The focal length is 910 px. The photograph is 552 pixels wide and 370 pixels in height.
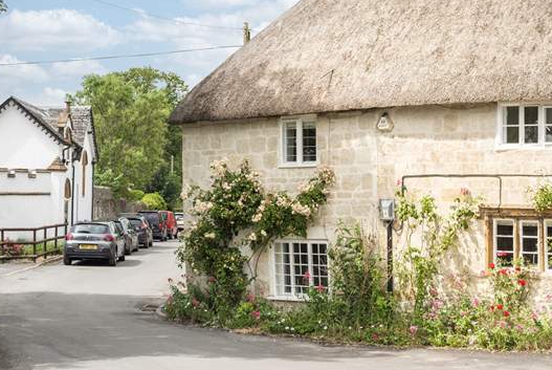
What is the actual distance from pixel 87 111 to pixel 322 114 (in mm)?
36335

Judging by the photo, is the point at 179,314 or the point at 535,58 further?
the point at 179,314

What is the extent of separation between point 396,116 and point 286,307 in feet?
15.9

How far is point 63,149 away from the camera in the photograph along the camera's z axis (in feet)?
154

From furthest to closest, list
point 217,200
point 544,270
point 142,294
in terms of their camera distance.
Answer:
point 142,294, point 217,200, point 544,270

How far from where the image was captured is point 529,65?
1733 cm

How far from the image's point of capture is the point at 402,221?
1857 centimetres

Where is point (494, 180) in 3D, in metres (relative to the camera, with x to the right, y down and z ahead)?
(4.26, -0.08, 17.68)

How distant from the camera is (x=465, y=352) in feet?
54.2

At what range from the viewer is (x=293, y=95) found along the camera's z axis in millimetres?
19626

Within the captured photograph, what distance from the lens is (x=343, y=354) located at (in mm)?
16358

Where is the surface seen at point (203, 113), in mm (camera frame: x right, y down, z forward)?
(-1659, -1635, 20962)

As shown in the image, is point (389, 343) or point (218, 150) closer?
point (389, 343)

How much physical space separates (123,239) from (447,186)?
881 inches

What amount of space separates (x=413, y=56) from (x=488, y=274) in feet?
15.6

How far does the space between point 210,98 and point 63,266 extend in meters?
15.8

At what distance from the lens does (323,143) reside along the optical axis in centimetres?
1957

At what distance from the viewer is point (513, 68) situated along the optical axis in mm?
17411

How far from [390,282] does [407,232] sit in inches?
43.1

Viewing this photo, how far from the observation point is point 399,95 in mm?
18249

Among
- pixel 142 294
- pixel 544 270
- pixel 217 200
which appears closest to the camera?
pixel 544 270

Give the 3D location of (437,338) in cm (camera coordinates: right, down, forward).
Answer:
(304, 288, 1720)

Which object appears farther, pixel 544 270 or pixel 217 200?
pixel 217 200
